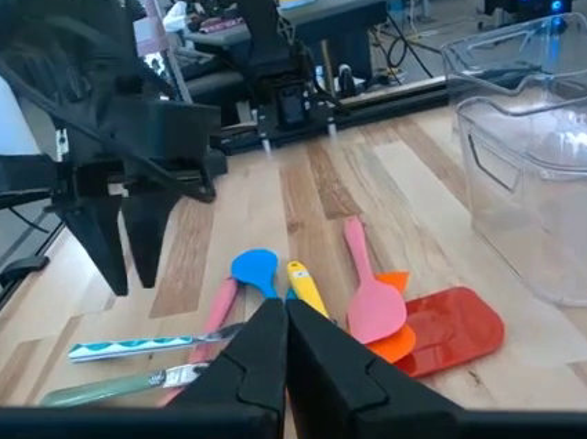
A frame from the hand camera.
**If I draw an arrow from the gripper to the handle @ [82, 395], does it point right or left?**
left

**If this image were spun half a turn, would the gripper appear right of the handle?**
no

